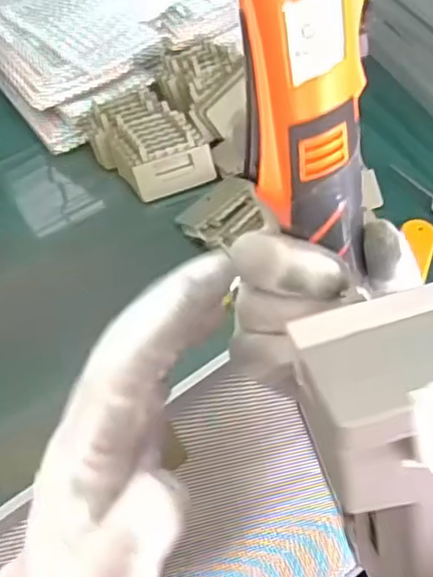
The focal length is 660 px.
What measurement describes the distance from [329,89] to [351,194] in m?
0.044

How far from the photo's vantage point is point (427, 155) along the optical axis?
83.6cm

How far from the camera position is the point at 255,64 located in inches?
9.25

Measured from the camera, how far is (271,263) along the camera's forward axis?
26.1 cm

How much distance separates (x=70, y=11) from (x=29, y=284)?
31.8 centimetres

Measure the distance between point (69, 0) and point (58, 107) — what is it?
128 millimetres

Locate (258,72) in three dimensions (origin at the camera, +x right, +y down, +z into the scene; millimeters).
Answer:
(16, -76, 236)

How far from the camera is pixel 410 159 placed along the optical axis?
861 mm

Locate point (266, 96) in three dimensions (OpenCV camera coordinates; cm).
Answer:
(1.9, -6.8, 23.9)

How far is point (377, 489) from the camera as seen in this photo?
0.198 metres

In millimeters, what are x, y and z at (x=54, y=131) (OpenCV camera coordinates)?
(-174, -171, 765)

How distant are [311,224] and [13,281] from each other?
64.0cm

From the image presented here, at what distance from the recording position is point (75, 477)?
0.762 ft

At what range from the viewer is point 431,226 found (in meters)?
0.675

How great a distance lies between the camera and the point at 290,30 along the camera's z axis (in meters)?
0.222

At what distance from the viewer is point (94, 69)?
0.705m
